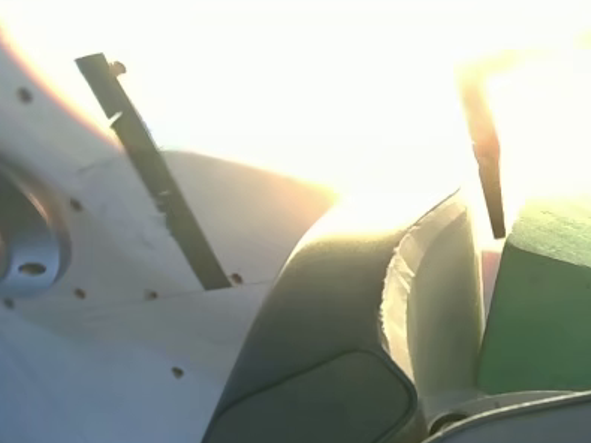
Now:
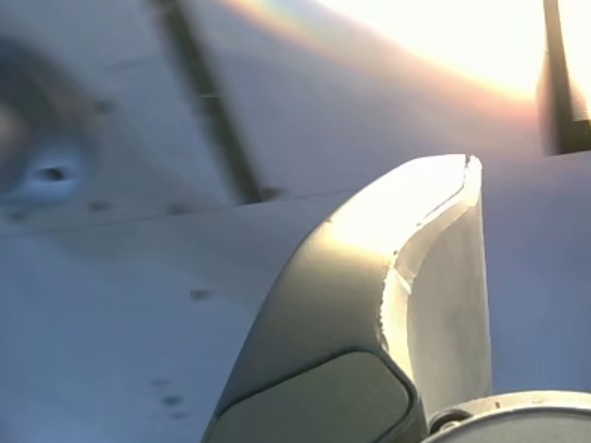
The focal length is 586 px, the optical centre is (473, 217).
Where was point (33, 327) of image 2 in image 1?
[33, 401]
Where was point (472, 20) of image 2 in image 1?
[401, 117]
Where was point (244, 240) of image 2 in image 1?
[213, 323]
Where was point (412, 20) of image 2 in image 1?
[344, 119]
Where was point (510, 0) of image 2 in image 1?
[436, 97]
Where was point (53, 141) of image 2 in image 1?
[30, 239]
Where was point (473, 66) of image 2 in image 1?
[408, 160]
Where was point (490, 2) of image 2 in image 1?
[416, 99]
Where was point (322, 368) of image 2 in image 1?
on the gripper
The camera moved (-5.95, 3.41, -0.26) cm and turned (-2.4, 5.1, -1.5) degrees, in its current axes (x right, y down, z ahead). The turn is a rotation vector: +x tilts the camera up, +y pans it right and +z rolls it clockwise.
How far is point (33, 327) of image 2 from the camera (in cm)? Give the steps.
Same point in image 1: (33, 401)
Lens distortion: too large to triangulate
Depth by eye ~ 42.0 cm
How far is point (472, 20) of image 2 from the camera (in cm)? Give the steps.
Same point in image 1: (401, 117)
Lens distortion: small
Corrected for the turn = (401, 117) rotated by (2.4, -5.1, 1.5) degrees = (350, 87)
Shift in x = 350 - 472 = -122 px
Pixels from centre = 350 - 473 = -123 px
Depth = (focal length * move right - pixels from centre * move ahead) / shift = (586 * (-5.95) - (-123) * (-0.26)) / (-122) = (-3486.7 - 31.98) / (-122) = -3518.68 / (-122) = 28.8 cm
